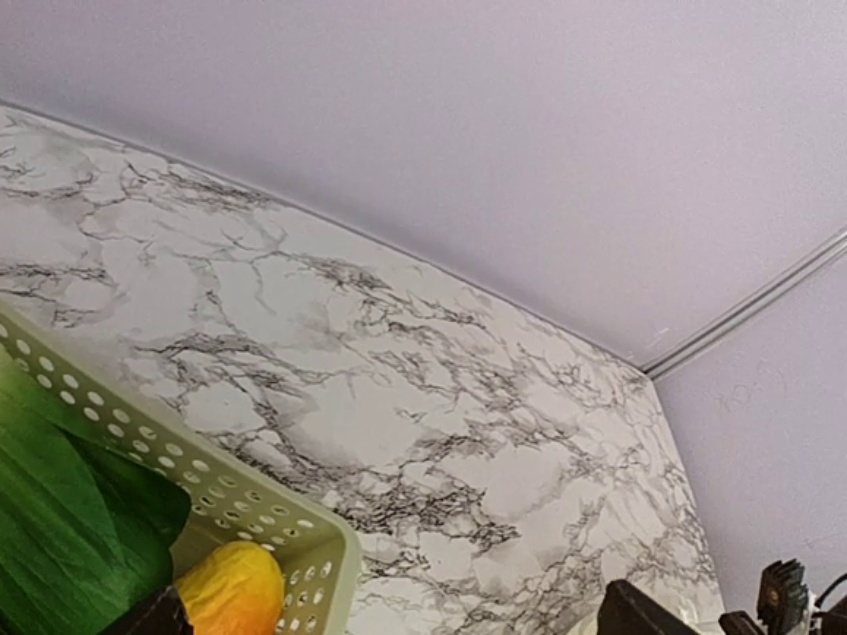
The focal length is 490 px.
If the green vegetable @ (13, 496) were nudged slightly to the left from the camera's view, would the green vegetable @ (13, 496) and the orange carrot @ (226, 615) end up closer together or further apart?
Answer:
further apart
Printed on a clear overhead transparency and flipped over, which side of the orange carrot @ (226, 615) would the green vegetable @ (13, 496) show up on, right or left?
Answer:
right
